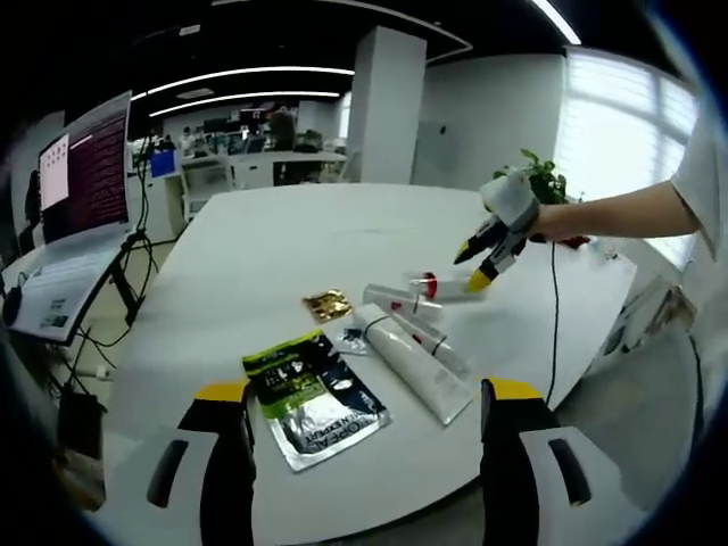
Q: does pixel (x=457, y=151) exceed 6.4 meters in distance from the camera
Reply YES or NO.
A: NO.
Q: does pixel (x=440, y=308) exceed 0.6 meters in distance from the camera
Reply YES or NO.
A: NO.
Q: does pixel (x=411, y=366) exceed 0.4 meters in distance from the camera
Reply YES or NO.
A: NO.
